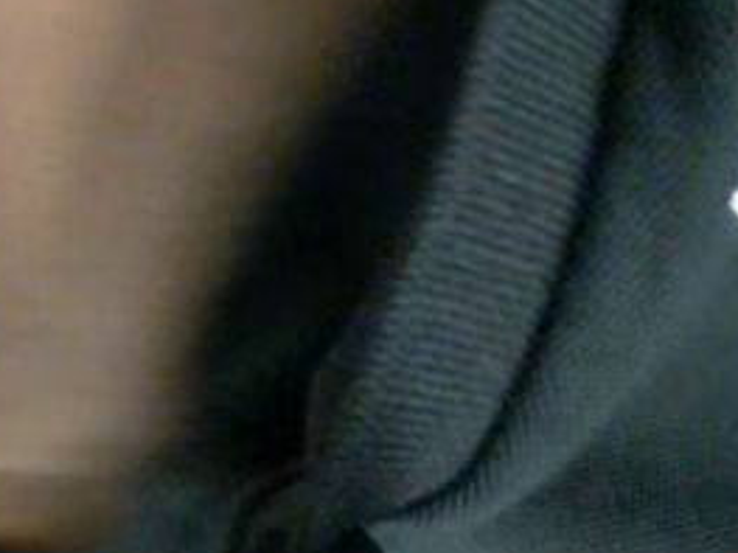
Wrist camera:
The depth of point (237, 203) is 15 cm.
Looking through the camera, point (492, 35) is about 12 cm away.
The distance of point (133, 290) from point (237, 203) is about 3 cm.
